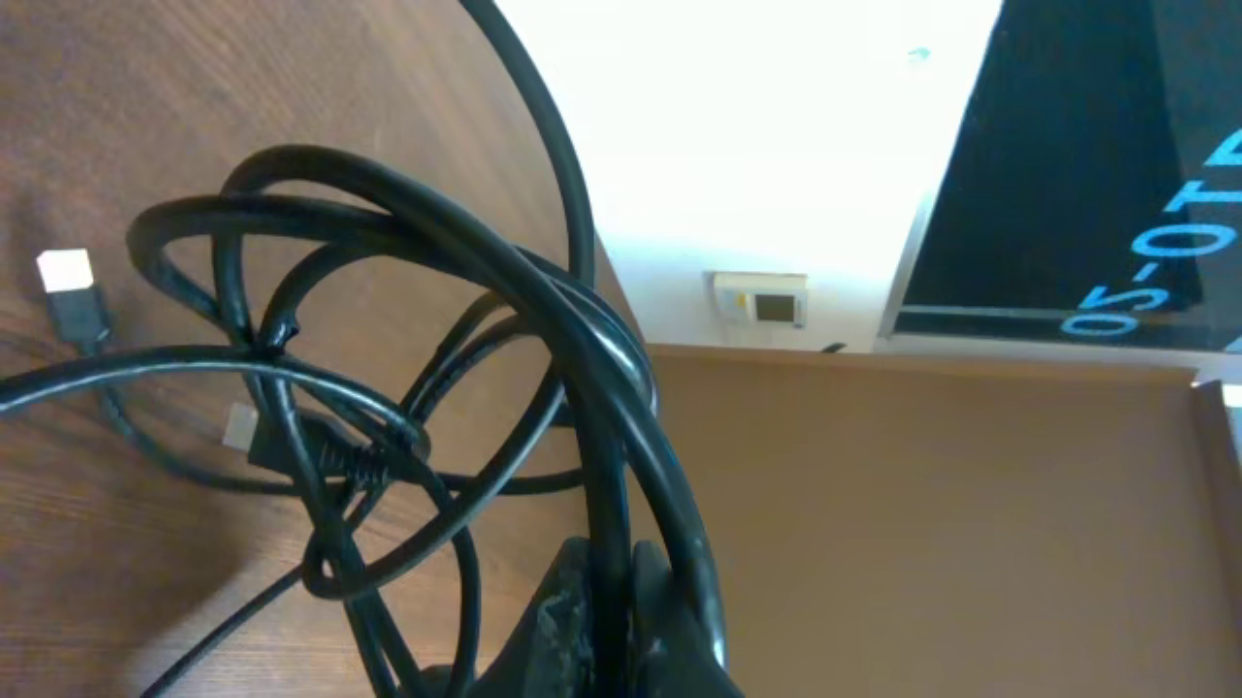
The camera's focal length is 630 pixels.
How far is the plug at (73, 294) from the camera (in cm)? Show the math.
Physical size ≈ 3.6 cm
Endpoints: (61, 250), (88, 345)
Size in the image = √((88 - 61)² + (345 - 250)²) = 99 px
Depth = focal length × physical size / size in the image = 630 × 3.6 / 99 = 22.9 cm
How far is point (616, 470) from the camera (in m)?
0.09
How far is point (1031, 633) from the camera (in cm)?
75.7
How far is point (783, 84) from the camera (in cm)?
54.4
